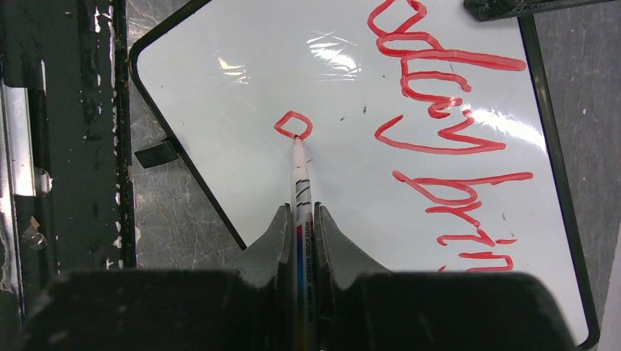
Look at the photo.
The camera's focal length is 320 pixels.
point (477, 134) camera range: 16.2 centimeters
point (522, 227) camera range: 17.9 centimeters
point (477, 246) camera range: 19.3 centimeters
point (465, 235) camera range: 19.1 centimeters
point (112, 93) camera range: 21.7 centimeters
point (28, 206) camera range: 20.7 centimeters
